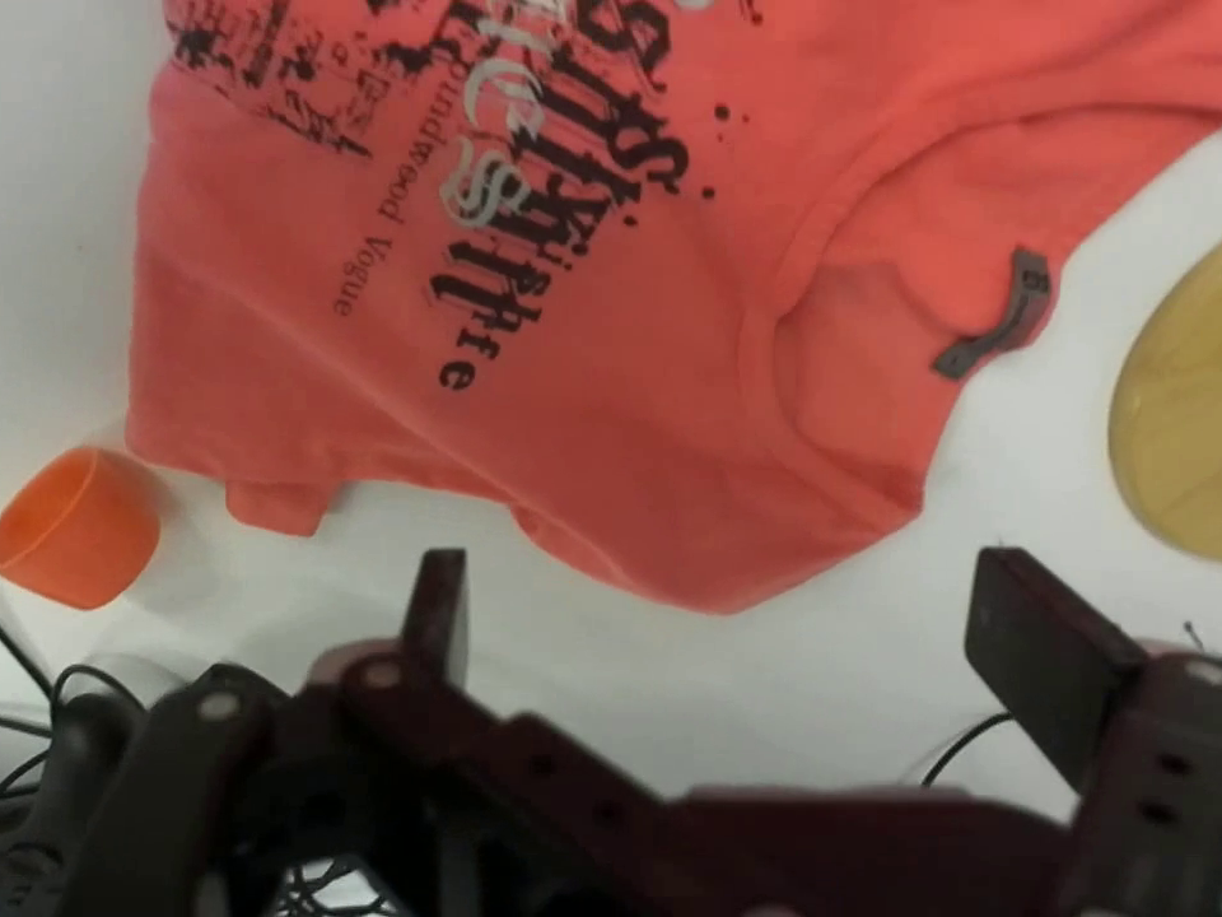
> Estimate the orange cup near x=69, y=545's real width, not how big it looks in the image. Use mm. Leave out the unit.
60
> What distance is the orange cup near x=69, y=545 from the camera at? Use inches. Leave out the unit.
13.2
